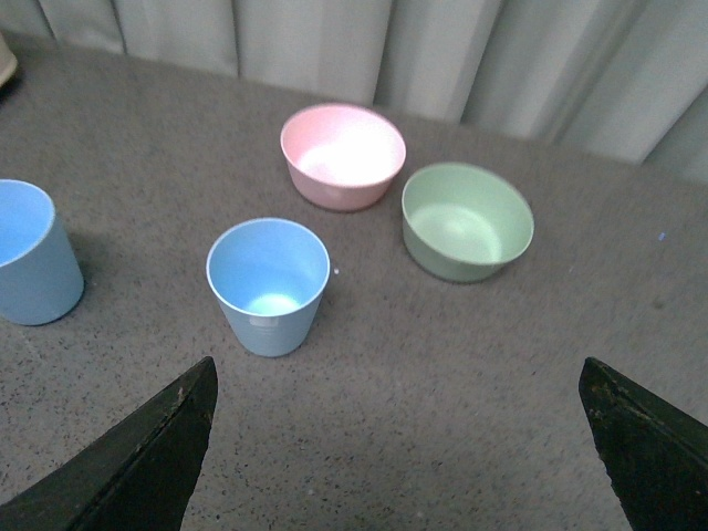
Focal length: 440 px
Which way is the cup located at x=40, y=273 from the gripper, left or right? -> left
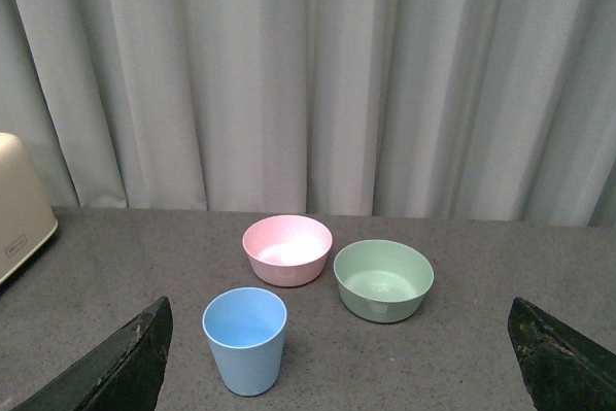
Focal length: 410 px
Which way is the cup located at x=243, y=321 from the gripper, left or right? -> left
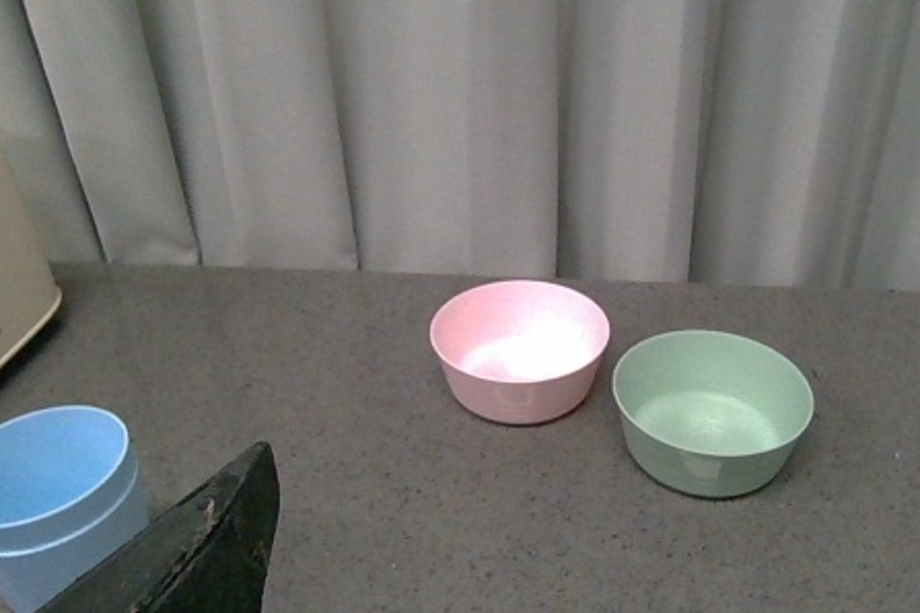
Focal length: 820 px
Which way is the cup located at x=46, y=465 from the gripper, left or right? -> left
